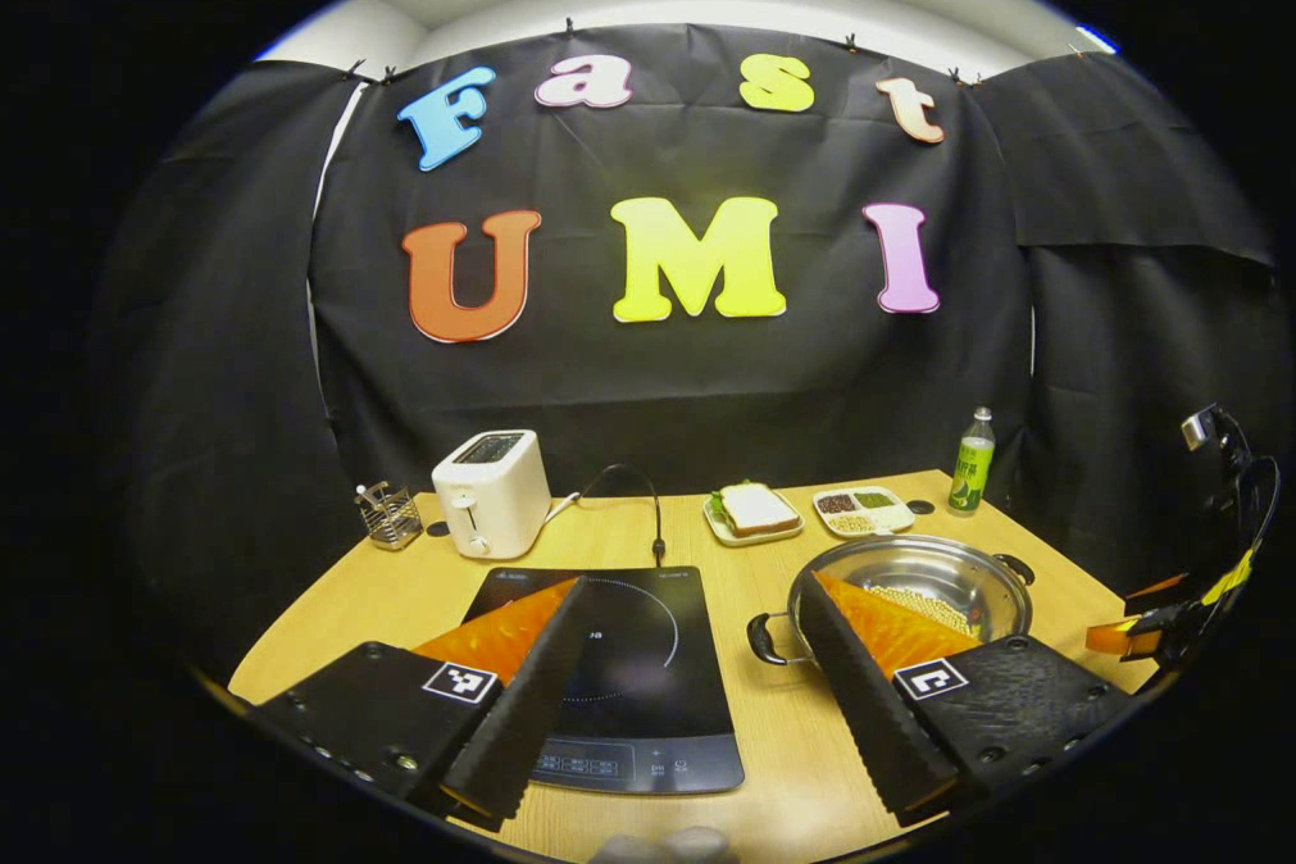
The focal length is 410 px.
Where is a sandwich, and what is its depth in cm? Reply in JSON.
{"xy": [749, 506], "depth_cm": 60.3}
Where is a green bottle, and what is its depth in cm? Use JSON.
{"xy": [977, 445], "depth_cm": 51.5}
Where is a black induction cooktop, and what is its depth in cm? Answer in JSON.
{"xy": [646, 641], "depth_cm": 32.4}
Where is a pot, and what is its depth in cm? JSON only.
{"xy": [937, 567], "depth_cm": 39.4}
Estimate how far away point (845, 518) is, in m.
0.575
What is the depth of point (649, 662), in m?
0.298
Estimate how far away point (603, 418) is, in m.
0.767
